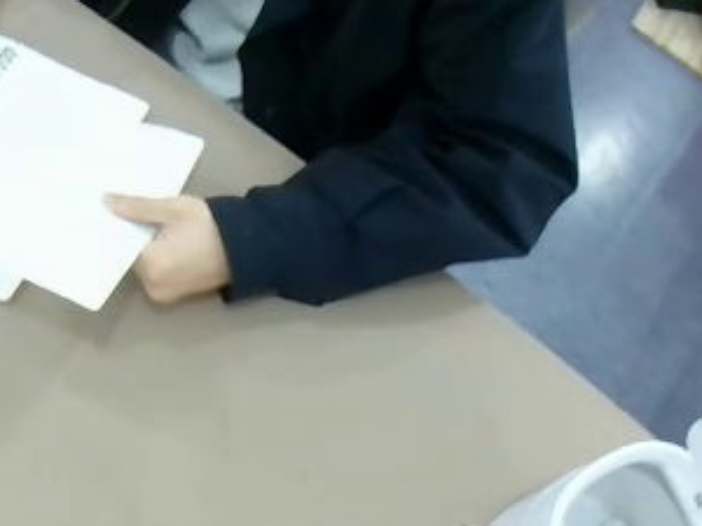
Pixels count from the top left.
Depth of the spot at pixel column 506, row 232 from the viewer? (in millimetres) 640 mm
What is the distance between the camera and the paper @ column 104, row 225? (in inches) 25.3 in
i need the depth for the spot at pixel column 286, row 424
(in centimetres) 60.4 cm
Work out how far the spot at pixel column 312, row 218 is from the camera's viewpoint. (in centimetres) 60.9 cm
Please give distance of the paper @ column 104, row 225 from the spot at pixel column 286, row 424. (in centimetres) 21.0 cm
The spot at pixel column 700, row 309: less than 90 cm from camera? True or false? False
